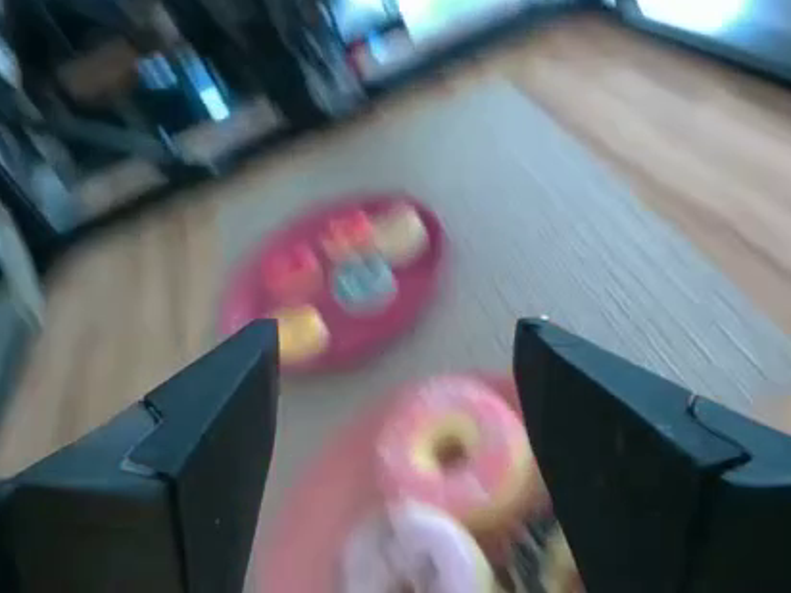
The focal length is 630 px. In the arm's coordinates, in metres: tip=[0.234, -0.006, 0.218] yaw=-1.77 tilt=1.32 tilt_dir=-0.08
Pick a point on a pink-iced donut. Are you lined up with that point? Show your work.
Pink-iced donut: at (454, 438)
Where the gripper would land, going straight down: below the picture
Gap right in the picture ≈ -0.042 m
Gap up in the picture ≈ 0.130 m
Picture right, in the arm's axes = (cos(yaw), sin(yaw)) = (cos(-1.77), sin(-1.77)) = (-0.198, -0.980)
Picture up, in the arm's axes = (-sin(yaw), cos(yaw)) = (0.980, -0.198)
Move = gap right × picture right + gap up × picture up = -0.042 × (-0.198, -0.980) + 0.130 × (0.980, -0.198) = (0.136, 0.015) m
New position = tip + move = (0.234, -0.006) + (0.136, 0.015) = (0.370, 0.009) m
Distance to move = √(0.136² + 0.015²) = 0.137 m
Lined up (within 0.02 m)? 0.137 ≥ 0.02, so no
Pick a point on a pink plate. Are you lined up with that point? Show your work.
Pink plate: at (359, 334)
Where the gripper would land, going straight down: below the picture
Gap right in the picture ≈ -0.104 m
Gap up in the picture ≈ 0.254 m
Picture right, in the arm's axes = (cos(yaw), sin(yaw)) = (cos(-1.77), sin(-1.77)) = (-0.198, -0.980)
Picture up, in the arm's axes = (-sin(yaw), cos(yaw)) = (0.980, -0.198)
Move = gap right × picture right + gap up × picture up = -0.104 × (-0.198, -0.980) + 0.254 × (0.980, -0.198) = (0.270, 0.052) m
New position = tip + move = (0.234, -0.006) + (0.270, 0.052) = (0.504, 0.046) m
Distance to move = √(0.270² + 0.052²) = 0.275 m
Lined up (within 0.02 m)? 0.275 ≥ 0.02, so no
